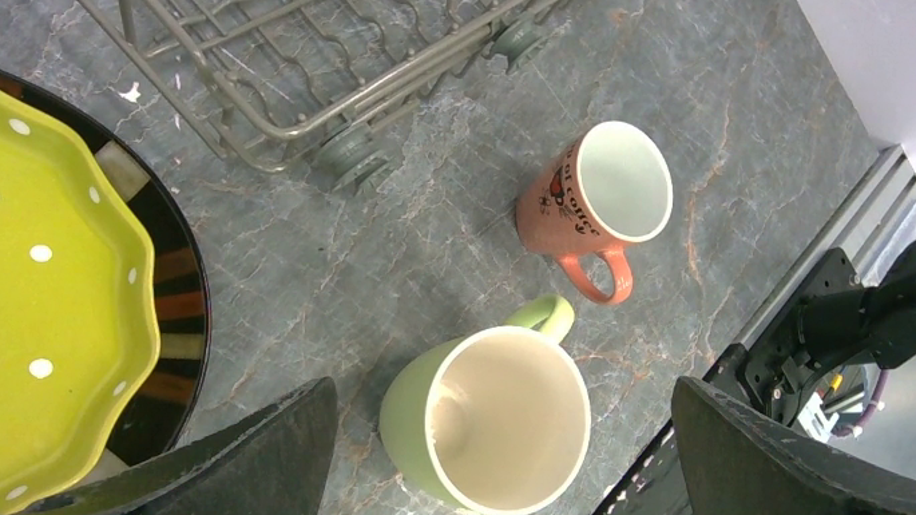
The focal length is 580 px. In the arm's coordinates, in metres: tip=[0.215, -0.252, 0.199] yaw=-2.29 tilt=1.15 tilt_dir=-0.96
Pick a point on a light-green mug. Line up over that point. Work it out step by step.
Light-green mug: pixel (484, 408)
Where the gripper would land: (346, 418)
Gap right in the image ~ 0.073 m
Gap up in the image ~ 0.006 m
Image right, in the arm's axes = (cos(yaw), sin(yaw)) = (cos(-2.29), sin(-2.29)) = (-0.659, -0.752)
Image up, in the arm's axes = (-sin(yaw), cos(yaw)) = (0.752, -0.659)
Move = gap right * image right + gap up * image up = 0.073 * (-0.659, -0.752) + 0.006 * (0.752, -0.659) = (-0.044, -0.059) m
Target = tip + move = (0.215, -0.252) + (-0.044, -0.059) = (0.171, -0.311) m
Distance to move = sqrt((-0.044)**2 + (-0.059)**2) = 0.074 m
Already lined up (within 0.02 m)? 0.074 >= 0.02, so no
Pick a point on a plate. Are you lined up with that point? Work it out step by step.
Plate: pixel (47, 335)
Where the gripper would land: (346, 418)
Gap right in the image ~ -0.130 m
Gap up in the image ~ 0.031 m
Image right, in the arm's axes = (cos(yaw), sin(yaw)) = (cos(-2.29), sin(-2.29)) = (-0.659, -0.752)
Image up, in the arm's axes = (-sin(yaw), cos(yaw)) = (0.752, -0.659)
Move = gap right * image right + gap up * image up = -0.130 * (-0.659, -0.752) + 0.031 * (0.752, -0.659) = (0.109, 0.077) m
Target = tip + move = (0.215, -0.252) + (0.109, 0.077) = (0.324, -0.175) m
Distance to move = sqrt(0.109**2 + 0.077**2) = 0.133 m
Lined up (within 0.02 m)? 0.133 >= 0.02, so no
